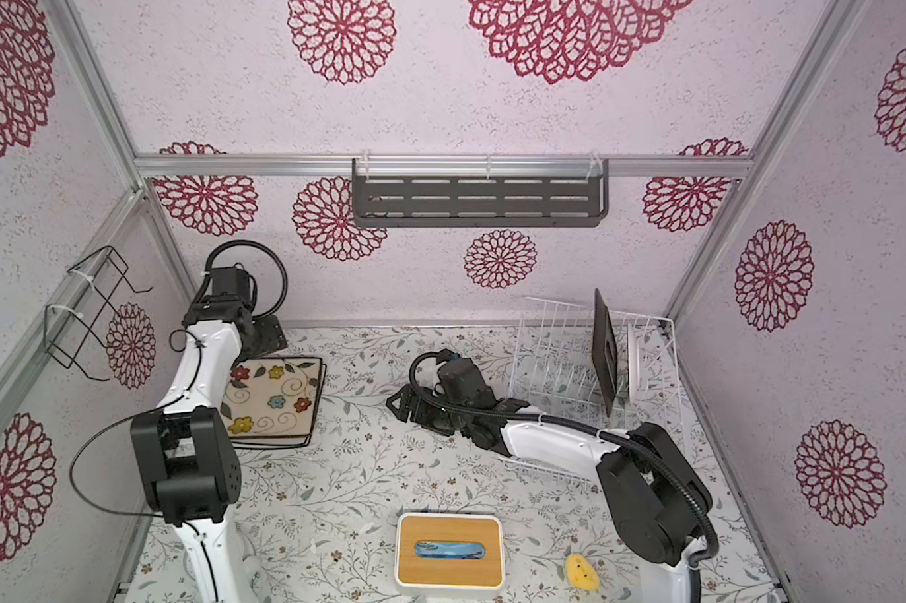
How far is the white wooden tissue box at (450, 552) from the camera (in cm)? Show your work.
True size ≈ 12.5 cm
Edge pixels: (450, 512), (450, 591)
Size in the image = 591 - 512 = 79 px
Focal length ≈ 490 px
Depth = focal length × true size / size in the image = 490 × 12.5 / 79 = 77.5 cm
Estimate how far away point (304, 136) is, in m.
0.91
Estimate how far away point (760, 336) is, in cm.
97.7
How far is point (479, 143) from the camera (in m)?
0.93
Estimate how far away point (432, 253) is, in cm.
113.7
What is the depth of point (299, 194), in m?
1.00
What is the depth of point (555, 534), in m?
0.90
